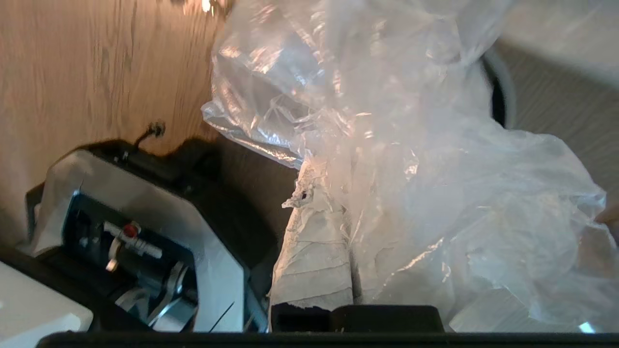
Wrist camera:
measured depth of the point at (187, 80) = 707mm.
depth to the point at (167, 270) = 611mm.
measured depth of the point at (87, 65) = 770mm.
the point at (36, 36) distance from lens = 776mm.
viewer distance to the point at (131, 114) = 789mm.
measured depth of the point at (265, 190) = 752mm.
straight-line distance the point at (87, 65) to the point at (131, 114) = 158mm.
